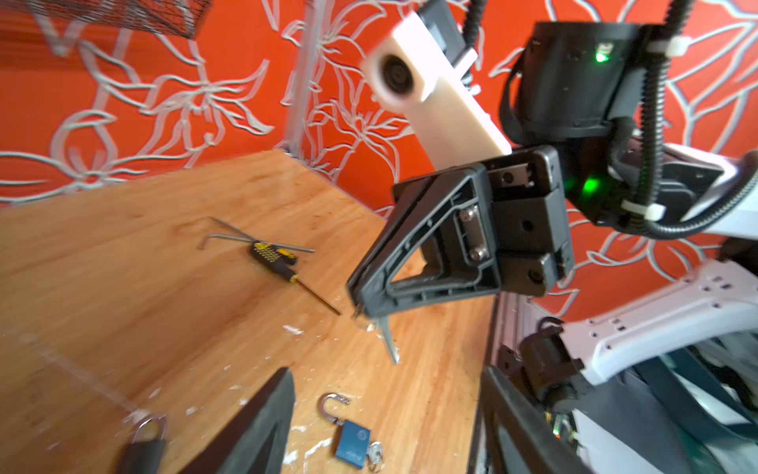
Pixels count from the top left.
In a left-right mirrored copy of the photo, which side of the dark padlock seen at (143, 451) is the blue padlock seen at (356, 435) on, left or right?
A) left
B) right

A

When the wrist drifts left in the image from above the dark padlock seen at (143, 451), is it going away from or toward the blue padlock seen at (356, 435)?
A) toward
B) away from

B

